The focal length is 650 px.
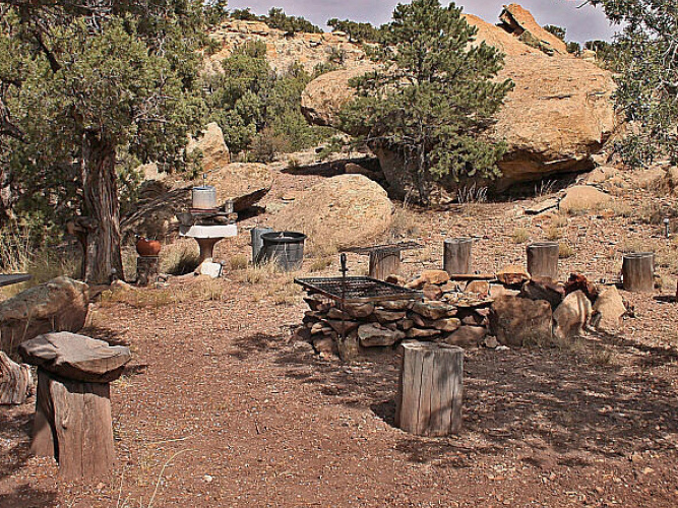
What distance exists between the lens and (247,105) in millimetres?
20549

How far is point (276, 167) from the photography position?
1814 centimetres

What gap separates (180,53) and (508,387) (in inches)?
291

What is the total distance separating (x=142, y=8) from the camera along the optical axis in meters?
6.63

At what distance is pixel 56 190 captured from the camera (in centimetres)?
1098

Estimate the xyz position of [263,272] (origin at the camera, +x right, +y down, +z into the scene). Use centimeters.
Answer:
(-112, 28, 961)

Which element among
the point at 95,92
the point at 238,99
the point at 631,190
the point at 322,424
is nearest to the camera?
the point at 322,424

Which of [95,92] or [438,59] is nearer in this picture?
[95,92]

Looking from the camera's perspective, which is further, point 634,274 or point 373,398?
point 634,274

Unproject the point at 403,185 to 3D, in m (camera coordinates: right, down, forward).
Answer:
(1.49, -1.60, 15.05)

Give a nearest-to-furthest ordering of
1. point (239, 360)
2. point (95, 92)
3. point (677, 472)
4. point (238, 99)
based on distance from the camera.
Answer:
point (677, 472) → point (239, 360) → point (95, 92) → point (238, 99)

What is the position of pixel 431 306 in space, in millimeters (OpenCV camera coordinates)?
(855, 484, 5960)

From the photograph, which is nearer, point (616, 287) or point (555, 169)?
point (616, 287)

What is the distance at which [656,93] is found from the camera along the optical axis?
4912 millimetres

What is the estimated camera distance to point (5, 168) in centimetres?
1066

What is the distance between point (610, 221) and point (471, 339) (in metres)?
6.91

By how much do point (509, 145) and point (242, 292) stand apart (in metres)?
7.50

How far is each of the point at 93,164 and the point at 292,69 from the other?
26599 mm

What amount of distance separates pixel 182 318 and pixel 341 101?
10.3 meters

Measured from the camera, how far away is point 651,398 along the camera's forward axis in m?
4.63

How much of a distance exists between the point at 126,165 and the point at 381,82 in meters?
6.17

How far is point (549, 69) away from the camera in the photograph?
15472mm

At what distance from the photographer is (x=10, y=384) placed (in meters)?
4.44
